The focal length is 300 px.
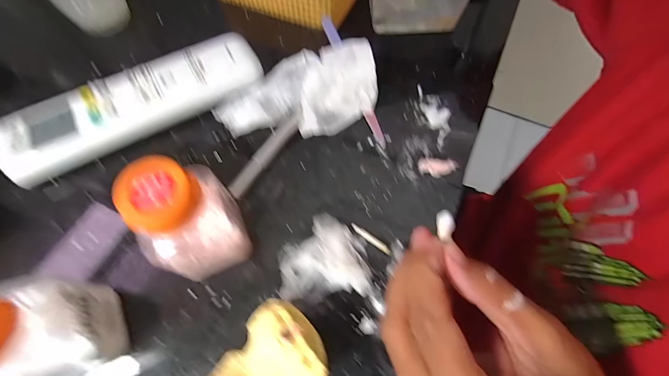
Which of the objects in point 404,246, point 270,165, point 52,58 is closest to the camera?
point 404,246

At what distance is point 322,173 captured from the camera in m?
0.21

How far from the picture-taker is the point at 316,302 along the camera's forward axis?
0.563ft

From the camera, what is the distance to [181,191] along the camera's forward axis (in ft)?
0.42

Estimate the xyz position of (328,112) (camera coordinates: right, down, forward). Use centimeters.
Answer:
(-0.5, -5.6, 22.0)

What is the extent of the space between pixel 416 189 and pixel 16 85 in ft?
1.62

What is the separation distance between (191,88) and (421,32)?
22.8 centimetres

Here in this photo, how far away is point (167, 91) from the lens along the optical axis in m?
0.21

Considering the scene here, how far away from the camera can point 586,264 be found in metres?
0.21

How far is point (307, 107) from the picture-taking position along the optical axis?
0.22m

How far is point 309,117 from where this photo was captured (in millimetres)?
217

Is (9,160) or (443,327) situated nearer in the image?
(443,327)

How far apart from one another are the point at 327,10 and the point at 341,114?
0.372 ft

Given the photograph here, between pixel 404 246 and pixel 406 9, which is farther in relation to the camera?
pixel 406 9

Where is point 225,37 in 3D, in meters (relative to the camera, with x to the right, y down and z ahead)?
(-0.085, -0.116, 0.230)

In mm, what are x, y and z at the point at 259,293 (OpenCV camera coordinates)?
(-44, 61, 172)

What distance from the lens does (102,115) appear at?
0.663ft

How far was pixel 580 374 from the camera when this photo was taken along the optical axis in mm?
128

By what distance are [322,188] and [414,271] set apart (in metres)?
0.09

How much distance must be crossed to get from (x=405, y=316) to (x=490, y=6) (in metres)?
0.36

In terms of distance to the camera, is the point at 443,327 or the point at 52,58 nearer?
the point at 443,327

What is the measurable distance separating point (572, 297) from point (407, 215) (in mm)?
143

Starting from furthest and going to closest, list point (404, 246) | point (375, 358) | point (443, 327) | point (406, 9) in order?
point (406, 9)
point (404, 246)
point (375, 358)
point (443, 327)
